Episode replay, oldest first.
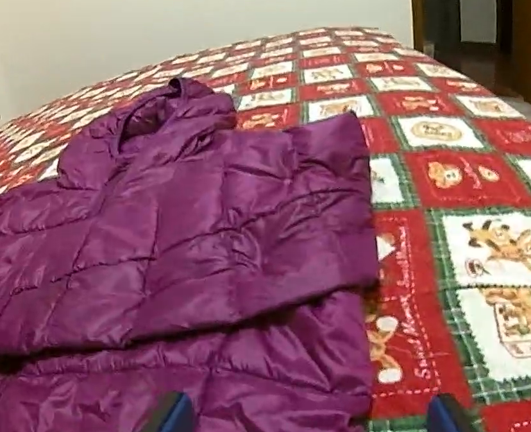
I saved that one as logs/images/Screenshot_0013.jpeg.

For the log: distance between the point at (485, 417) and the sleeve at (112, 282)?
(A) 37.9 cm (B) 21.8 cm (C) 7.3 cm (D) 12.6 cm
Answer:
B
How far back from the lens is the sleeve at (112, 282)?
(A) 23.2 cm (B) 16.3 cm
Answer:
A
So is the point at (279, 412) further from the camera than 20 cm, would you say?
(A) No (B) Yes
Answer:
A
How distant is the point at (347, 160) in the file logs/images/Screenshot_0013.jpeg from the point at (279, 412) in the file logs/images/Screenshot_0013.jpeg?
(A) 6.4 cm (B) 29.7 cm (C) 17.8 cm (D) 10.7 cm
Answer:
C
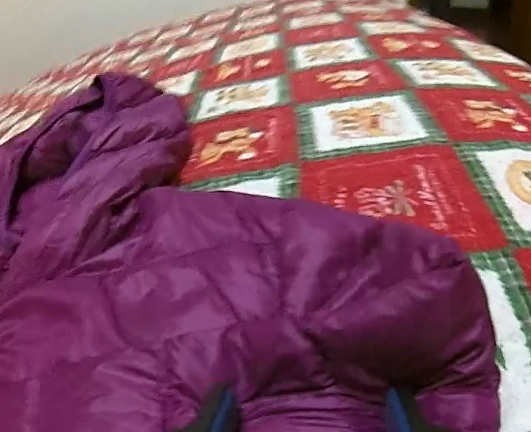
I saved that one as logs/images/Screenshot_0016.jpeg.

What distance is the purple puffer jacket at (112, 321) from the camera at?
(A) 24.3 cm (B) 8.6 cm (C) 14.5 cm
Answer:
C
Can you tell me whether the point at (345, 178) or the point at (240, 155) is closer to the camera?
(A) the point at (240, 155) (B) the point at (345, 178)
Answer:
B
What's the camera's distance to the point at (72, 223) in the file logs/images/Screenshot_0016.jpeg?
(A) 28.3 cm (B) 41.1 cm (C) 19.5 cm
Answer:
C
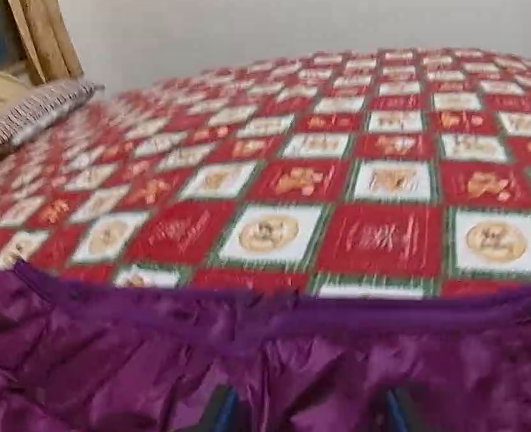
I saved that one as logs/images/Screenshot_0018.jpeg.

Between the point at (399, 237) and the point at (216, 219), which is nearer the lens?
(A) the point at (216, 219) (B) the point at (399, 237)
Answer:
B
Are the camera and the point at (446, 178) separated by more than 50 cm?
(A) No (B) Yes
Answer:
A
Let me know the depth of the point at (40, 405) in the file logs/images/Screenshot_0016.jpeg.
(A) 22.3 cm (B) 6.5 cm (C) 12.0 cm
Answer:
C
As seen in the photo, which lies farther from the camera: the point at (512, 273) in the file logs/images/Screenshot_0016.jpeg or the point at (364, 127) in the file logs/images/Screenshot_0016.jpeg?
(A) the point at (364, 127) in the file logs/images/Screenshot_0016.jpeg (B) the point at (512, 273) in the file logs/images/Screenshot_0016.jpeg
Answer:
A
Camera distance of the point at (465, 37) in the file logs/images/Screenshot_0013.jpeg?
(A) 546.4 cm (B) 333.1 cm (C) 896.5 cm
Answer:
B
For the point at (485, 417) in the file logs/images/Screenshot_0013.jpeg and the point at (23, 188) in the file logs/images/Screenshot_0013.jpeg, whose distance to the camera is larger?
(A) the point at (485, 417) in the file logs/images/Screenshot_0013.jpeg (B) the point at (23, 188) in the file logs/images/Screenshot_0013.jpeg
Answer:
B
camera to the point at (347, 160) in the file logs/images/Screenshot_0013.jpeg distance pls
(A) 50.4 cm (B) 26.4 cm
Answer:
B
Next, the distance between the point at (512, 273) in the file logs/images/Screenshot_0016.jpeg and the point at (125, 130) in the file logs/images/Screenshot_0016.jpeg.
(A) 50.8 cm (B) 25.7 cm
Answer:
B
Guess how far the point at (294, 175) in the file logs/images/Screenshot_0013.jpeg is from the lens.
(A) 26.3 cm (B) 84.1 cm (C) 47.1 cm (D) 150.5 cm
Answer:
A
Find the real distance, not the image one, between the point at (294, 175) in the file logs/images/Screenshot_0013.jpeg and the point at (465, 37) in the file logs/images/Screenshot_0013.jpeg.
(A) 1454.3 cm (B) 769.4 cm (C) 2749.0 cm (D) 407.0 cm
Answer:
D
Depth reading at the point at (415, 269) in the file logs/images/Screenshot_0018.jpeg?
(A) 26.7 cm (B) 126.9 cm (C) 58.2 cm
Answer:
A
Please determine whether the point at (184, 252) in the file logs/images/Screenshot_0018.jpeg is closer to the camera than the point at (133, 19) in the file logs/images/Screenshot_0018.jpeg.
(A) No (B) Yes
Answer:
B
